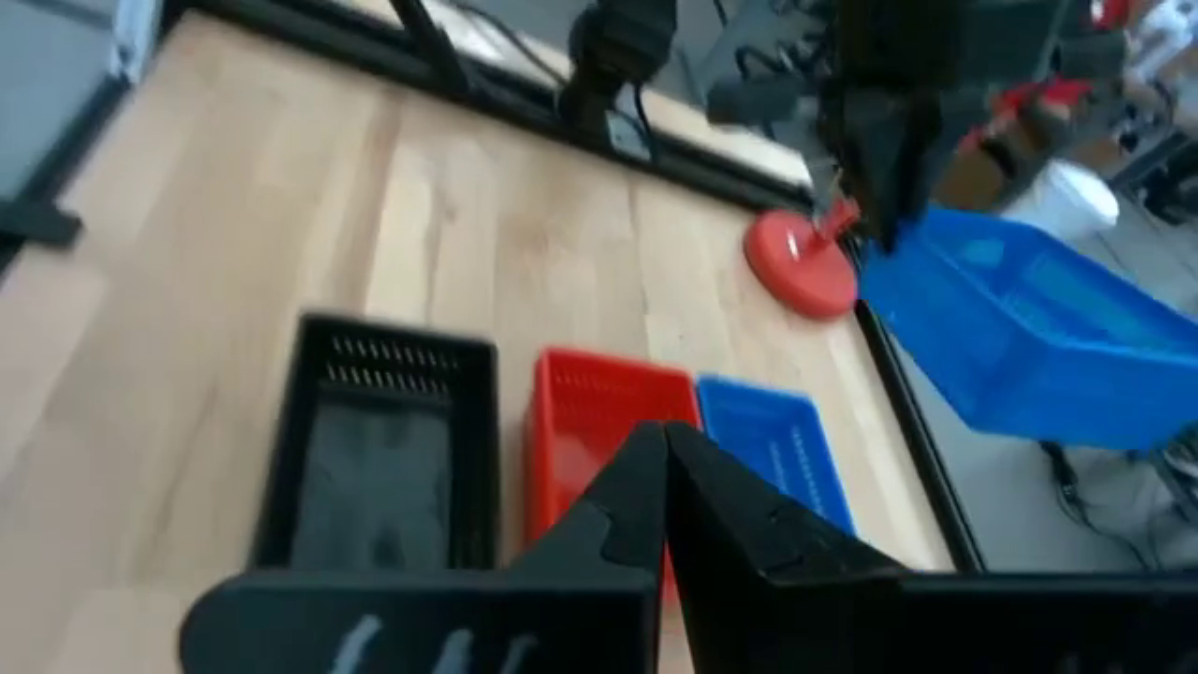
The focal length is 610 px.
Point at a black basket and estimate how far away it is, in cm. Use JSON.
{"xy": [388, 384], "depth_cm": 37.9}
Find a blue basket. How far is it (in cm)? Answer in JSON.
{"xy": [1054, 354], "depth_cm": 23.0}
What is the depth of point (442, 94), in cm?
58.8
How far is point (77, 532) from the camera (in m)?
0.283
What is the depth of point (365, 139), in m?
0.514
